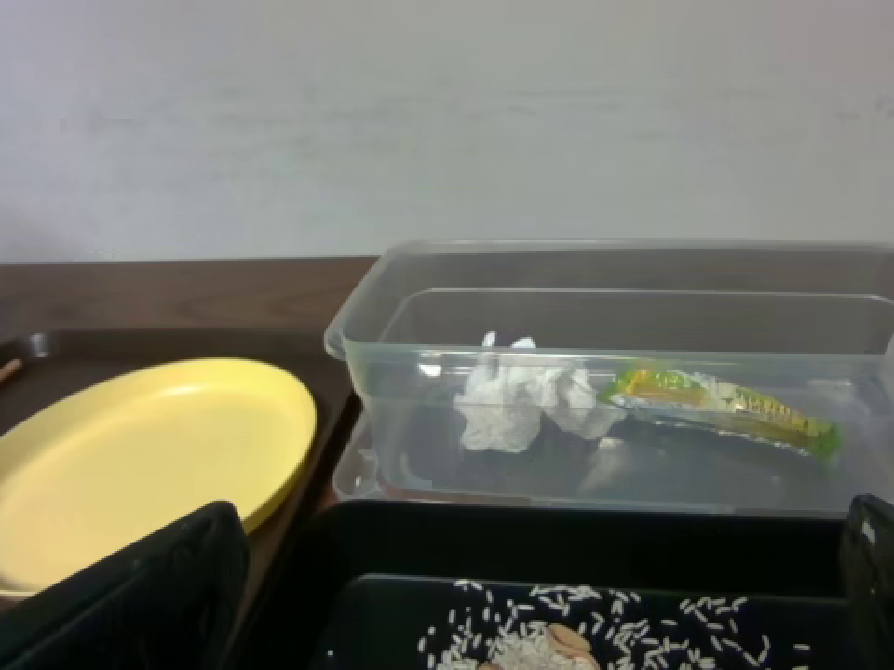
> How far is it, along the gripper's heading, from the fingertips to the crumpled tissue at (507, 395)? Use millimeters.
176
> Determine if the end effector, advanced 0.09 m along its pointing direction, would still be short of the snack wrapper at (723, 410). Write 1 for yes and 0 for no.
1
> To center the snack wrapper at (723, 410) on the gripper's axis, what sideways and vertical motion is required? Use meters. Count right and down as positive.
[+0.089, +0.079]
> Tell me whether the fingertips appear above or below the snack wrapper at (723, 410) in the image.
below
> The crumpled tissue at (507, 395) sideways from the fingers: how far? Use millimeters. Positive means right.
-12
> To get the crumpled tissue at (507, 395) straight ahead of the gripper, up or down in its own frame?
down
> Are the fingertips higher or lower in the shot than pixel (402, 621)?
higher
